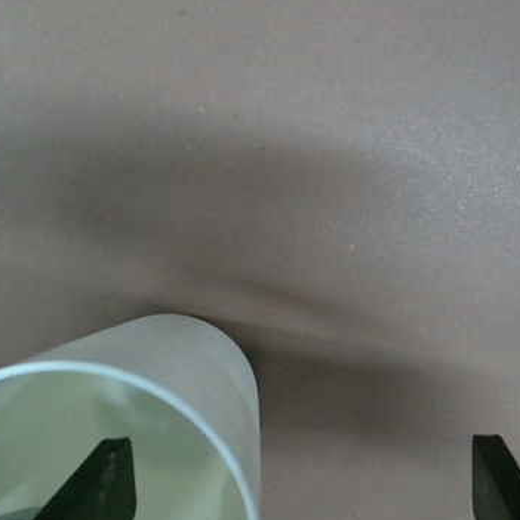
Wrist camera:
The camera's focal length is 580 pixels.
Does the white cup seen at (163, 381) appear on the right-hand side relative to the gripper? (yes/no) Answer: No.
